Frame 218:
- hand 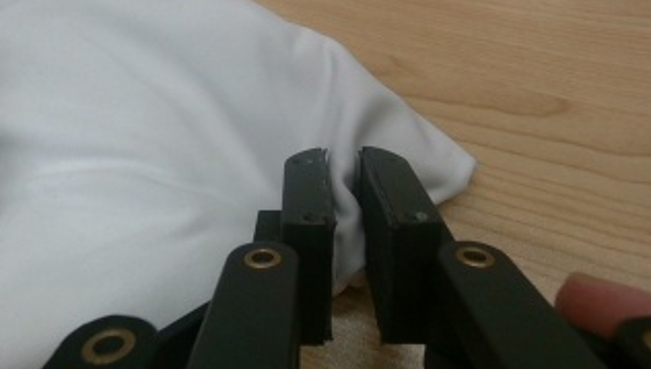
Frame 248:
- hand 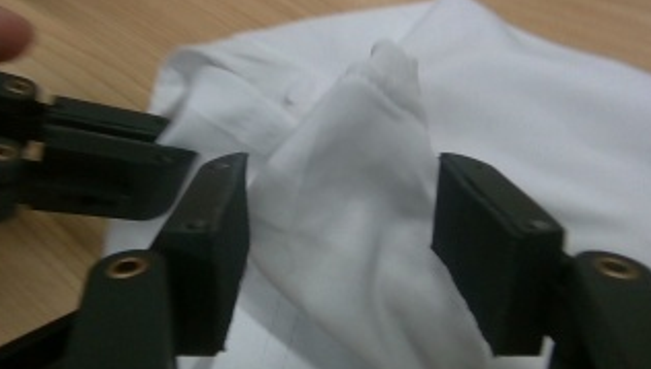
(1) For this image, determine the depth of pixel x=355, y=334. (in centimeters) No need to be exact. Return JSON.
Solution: {"estimate_cm": 10}
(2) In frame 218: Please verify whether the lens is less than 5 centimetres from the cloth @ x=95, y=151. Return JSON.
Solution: {"estimate": false}
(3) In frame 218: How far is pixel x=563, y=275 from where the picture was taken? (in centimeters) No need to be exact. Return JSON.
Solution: {"estimate_cm": 11}
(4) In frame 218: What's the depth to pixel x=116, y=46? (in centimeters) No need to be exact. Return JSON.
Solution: {"estimate_cm": 13}
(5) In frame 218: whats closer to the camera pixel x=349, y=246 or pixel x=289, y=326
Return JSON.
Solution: {"estimate": "pixel x=289, y=326"}
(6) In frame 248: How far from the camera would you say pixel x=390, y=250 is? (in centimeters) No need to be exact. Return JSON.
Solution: {"estimate_cm": 11}
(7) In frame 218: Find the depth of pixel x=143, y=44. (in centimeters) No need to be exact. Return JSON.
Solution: {"estimate_cm": 13}
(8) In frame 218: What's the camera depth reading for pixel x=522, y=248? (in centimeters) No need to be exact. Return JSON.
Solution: {"estimate_cm": 11}
